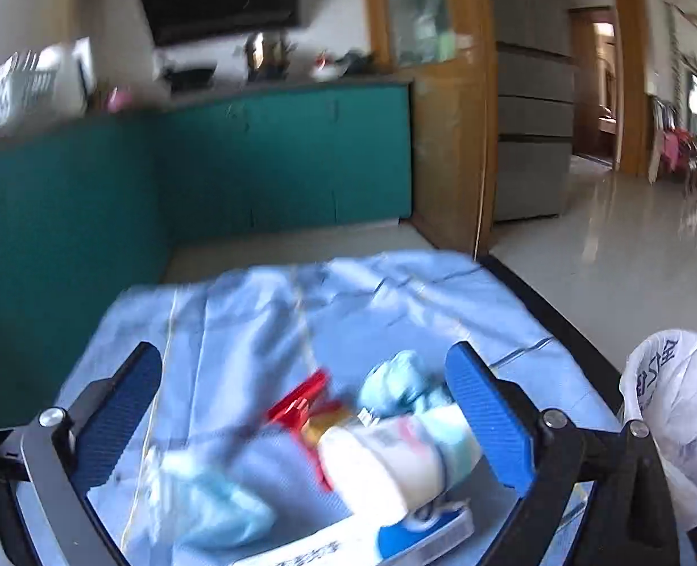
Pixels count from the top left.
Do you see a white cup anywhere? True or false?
true
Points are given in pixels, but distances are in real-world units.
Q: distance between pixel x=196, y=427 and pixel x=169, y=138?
roughly 1.514 m
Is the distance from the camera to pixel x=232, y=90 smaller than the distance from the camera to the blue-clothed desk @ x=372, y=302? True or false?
false
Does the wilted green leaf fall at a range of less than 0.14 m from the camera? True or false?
This image doesn't seem to have a wilted green leaf in it.
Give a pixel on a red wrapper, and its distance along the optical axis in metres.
x=295, y=402, 0.248 m
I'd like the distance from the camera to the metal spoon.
I don't see a metal spoon.
